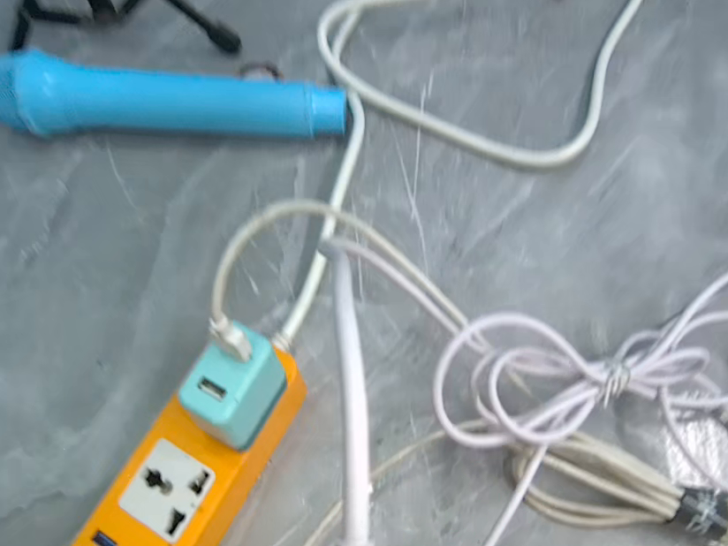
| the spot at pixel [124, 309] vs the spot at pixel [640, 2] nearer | The spot at pixel [124, 309]. |
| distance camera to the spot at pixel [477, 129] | 16 inches. |
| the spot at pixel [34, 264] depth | 14 inches. |
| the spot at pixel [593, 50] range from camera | 17 inches. |
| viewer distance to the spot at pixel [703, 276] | 13 inches. |
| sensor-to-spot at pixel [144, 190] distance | 15 inches. |
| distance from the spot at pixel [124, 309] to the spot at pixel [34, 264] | 3 inches. |
